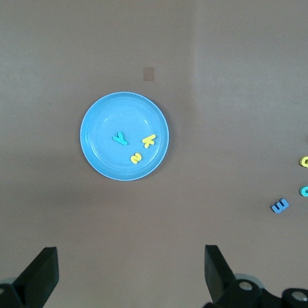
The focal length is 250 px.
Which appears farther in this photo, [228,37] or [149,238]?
[149,238]

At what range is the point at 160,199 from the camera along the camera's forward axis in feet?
1.967

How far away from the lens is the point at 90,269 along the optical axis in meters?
0.624

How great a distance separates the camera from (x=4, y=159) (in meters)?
0.580

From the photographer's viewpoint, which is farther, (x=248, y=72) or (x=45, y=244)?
(x=45, y=244)

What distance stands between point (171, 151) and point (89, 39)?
1.008 ft

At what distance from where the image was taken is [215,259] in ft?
0.423

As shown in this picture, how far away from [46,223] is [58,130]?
0.232 metres

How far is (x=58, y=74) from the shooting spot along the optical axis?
0.553 metres

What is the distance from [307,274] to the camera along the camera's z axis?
635 mm

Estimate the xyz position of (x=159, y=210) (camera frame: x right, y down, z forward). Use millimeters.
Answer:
(13, 138, 604)

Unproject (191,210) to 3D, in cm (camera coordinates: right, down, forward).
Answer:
(9.1, 13.8, 60.5)

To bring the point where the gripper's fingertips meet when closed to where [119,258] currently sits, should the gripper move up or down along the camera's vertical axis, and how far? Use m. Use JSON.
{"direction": "down", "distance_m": 0.201}

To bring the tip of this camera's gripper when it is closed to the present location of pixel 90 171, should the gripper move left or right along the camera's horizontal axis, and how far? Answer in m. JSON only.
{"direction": "left", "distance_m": 0.138}

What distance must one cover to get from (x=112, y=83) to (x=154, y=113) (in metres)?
0.118

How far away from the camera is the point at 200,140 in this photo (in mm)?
580

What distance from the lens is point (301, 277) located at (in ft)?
2.087

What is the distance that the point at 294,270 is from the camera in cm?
63.3

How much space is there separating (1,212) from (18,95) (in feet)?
0.940

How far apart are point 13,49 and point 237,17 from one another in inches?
19.62

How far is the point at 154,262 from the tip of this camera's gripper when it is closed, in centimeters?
50.6

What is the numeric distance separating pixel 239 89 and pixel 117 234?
1.474 feet

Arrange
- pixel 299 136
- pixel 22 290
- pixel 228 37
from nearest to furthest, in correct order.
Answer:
pixel 22 290
pixel 228 37
pixel 299 136

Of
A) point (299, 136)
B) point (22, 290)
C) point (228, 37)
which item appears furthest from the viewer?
point (299, 136)

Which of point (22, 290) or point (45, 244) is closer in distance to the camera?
point (22, 290)

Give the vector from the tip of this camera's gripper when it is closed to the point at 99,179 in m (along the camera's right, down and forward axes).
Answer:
(-0.115, -0.002, 0.427)

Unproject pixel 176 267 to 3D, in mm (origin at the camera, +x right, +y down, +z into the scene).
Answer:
(57, 287, 626)
